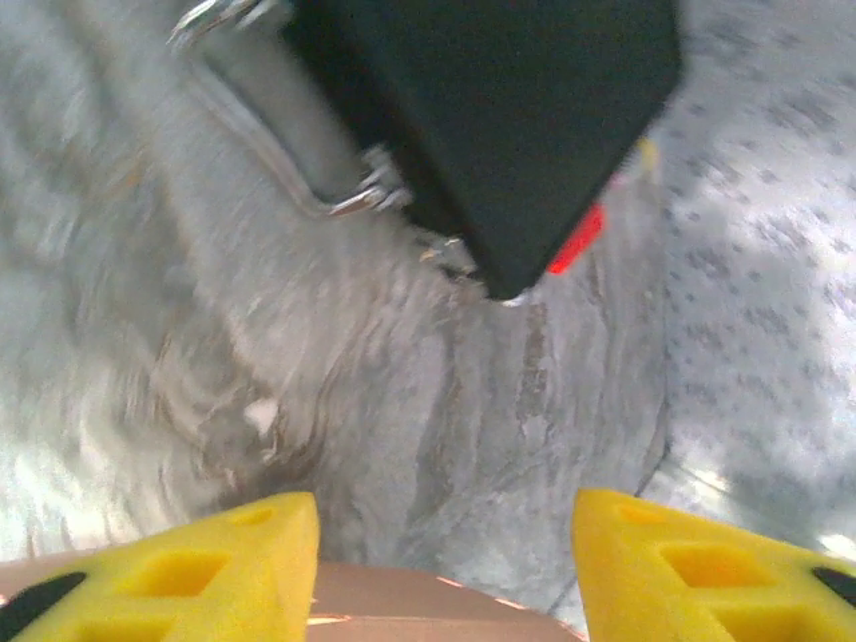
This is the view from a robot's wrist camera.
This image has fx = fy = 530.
From the end effector's own viewpoint, up or down to point at the black ribbed rectangular case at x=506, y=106?
up
Should the end effector go left or right so it's aligned with the black ribbed rectangular case?
right
What distance along the pointing axis separates the jaws from the black ribbed rectangular case, in centimeters? Leave out the unit.
18.7
